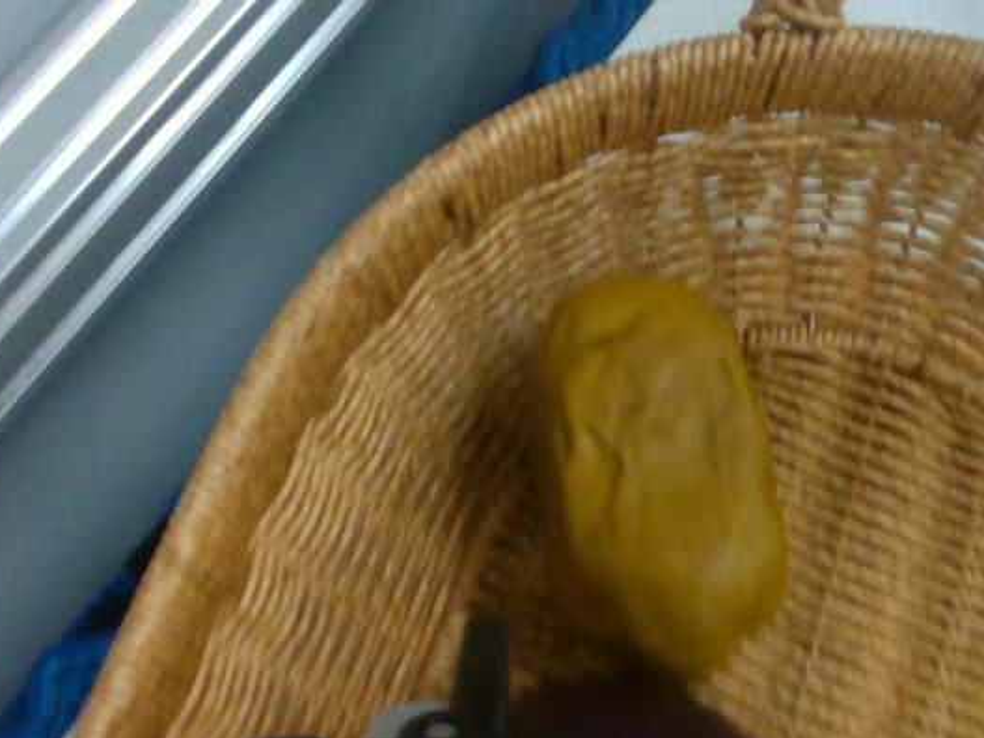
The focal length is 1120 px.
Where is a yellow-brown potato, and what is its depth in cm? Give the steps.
Pixel: (656, 479)
Edge pixels: (633, 276), (683, 672)
Apparent size = sqrt((683 - 633)^2 + (672 - 276)^2) = 399 px
True size ≈ 8.9 cm
Depth = focal length * true size / apparent size = 1120 * 8.9 / 399 = 25.0 cm
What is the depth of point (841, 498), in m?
0.291
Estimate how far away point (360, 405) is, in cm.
26.4
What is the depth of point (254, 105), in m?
0.464
